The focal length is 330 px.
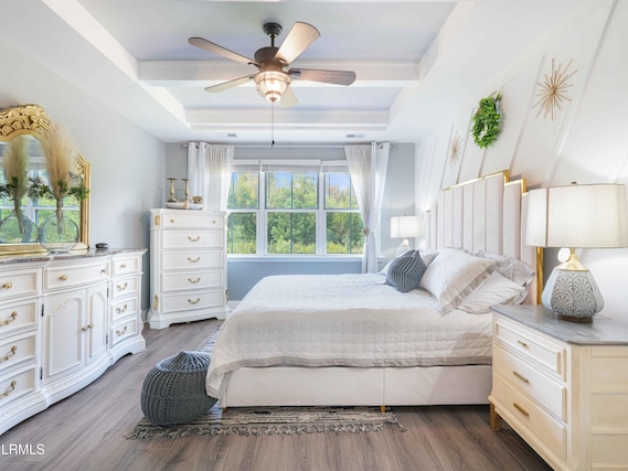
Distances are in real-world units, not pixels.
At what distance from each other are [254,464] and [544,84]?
285 centimetres

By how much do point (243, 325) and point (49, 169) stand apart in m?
1.99

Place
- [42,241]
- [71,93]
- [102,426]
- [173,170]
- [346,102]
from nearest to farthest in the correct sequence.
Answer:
1. [102,426]
2. [42,241]
3. [71,93]
4. [346,102]
5. [173,170]

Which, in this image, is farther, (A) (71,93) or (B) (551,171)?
(A) (71,93)

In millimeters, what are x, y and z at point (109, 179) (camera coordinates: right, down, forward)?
(-2157, -594, 3465)

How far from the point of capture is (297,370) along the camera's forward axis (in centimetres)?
206

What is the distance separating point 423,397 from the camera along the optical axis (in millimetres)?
2084

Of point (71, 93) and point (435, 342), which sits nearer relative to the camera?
point (435, 342)

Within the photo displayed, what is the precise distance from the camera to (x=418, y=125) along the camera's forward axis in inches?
156

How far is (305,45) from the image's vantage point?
195 centimetres

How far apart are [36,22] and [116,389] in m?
2.50

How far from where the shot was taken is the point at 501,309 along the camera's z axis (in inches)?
72.9

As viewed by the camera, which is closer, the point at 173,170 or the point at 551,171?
the point at 551,171

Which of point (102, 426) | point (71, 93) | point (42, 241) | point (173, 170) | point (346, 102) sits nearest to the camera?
point (102, 426)

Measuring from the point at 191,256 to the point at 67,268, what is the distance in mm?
1842

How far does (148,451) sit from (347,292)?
5.29 feet

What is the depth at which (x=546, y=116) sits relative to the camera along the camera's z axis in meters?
2.14

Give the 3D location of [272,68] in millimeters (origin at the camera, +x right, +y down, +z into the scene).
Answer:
(-274, -1090, 2159)

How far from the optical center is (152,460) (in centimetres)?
167

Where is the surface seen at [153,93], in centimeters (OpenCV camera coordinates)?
(-154, -137, 316)

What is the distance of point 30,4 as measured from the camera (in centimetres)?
187

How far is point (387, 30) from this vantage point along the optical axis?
2.38 m

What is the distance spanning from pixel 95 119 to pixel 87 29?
3.94 feet
